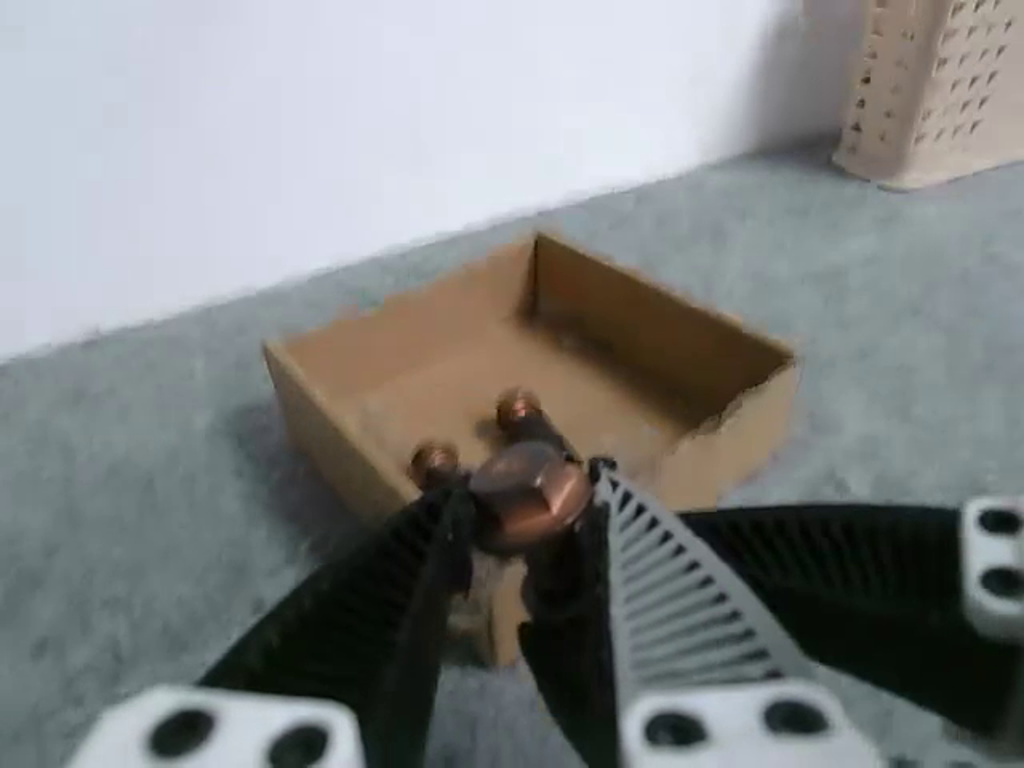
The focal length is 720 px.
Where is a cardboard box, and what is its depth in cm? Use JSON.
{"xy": [344, 386], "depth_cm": 33.8}
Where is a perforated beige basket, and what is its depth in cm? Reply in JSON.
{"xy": [944, 82], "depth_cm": 49.0}
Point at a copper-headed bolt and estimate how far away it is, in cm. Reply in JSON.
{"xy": [524, 485], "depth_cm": 11.2}
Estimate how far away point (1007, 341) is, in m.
0.36
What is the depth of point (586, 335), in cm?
35.9
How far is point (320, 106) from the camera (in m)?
0.41
